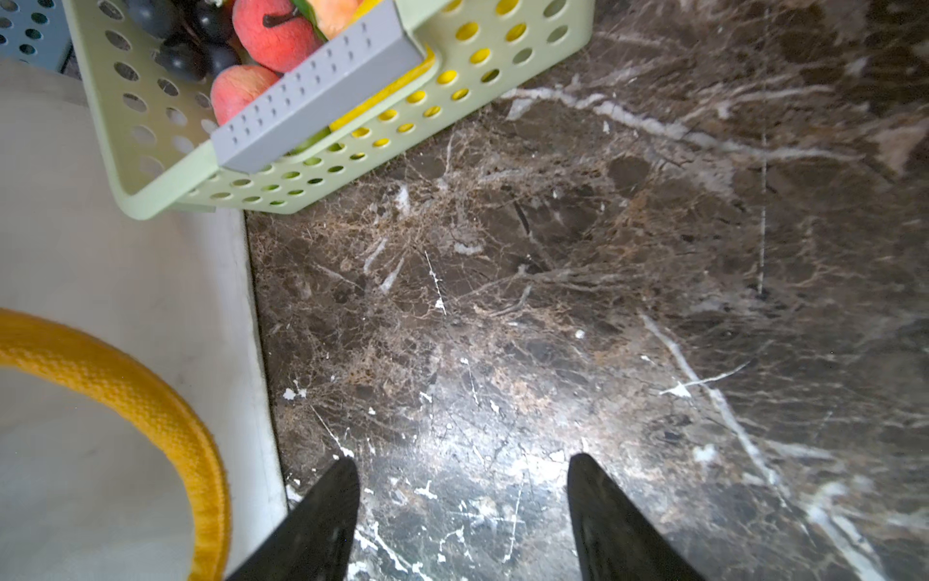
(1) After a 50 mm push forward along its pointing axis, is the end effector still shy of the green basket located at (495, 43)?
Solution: yes
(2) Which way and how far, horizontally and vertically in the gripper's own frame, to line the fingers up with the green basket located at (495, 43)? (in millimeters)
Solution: It's 13 mm to the right and 108 mm up in the gripper's frame.
